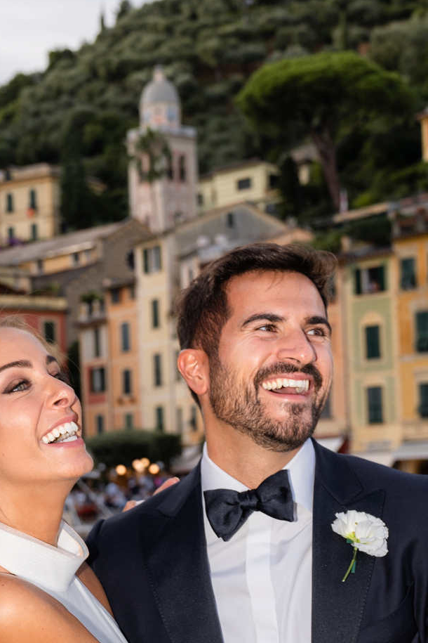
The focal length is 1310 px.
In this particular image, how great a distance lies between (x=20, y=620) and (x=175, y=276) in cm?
4728

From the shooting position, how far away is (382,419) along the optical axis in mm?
42348

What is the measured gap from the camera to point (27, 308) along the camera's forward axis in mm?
55260

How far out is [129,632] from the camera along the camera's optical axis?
2.60 metres

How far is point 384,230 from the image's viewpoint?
142ft

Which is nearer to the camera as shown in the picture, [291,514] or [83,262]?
[291,514]

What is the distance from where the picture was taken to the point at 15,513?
248cm

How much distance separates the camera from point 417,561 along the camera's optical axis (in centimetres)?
250

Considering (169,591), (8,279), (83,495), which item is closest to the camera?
(169,591)

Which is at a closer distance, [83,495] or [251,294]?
[251,294]

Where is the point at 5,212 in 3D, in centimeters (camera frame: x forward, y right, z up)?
(7843, -1219, 635)

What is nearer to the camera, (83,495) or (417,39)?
(83,495)

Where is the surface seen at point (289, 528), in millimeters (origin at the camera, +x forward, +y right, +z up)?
(2641, 153, -419)

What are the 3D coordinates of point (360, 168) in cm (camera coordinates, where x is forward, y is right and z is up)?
(5691, 637, 661)

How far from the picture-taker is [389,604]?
2.47 meters

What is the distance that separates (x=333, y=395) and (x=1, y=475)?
40722mm

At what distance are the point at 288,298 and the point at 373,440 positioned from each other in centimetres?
4009

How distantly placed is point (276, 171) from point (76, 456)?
61.0 metres

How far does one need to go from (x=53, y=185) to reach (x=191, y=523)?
74.3m

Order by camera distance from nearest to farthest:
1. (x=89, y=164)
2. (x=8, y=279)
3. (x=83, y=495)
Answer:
(x=83, y=495), (x=8, y=279), (x=89, y=164)

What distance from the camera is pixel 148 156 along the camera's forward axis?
61.2 meters

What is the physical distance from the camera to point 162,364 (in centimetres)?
4973

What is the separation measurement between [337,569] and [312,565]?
0.05 meters
